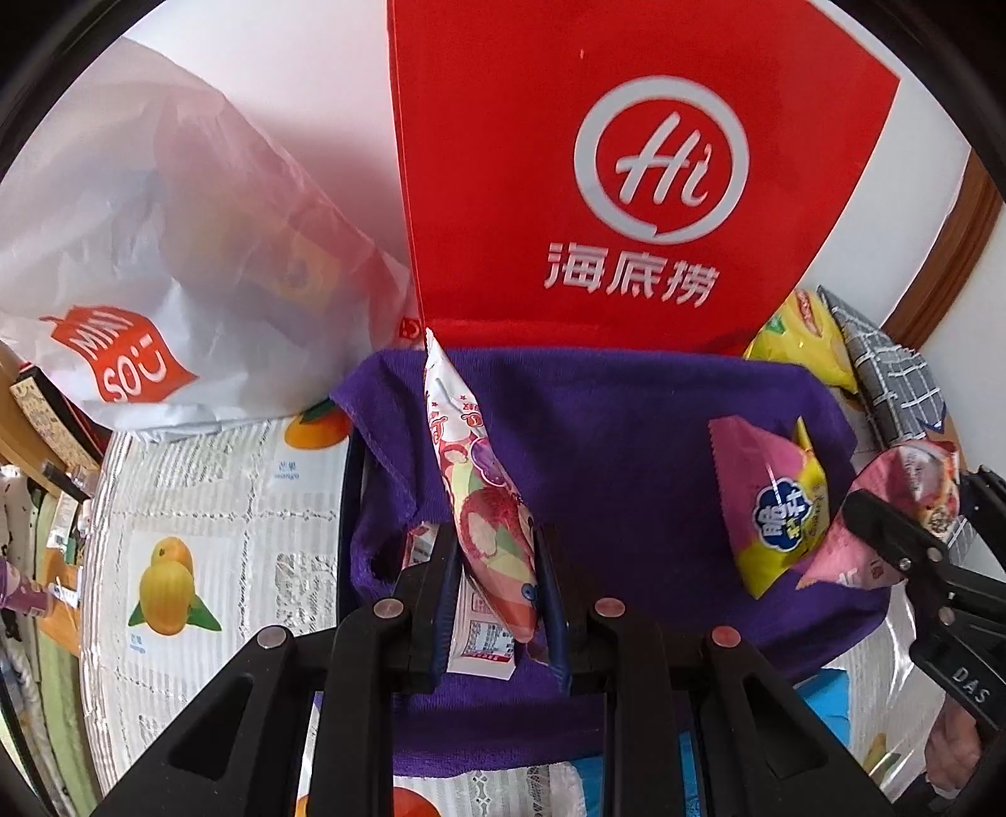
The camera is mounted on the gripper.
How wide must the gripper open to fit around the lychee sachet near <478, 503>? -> approx. 1.8 centimetres
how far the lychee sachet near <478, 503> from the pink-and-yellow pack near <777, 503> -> approx. 15.2 centimetres
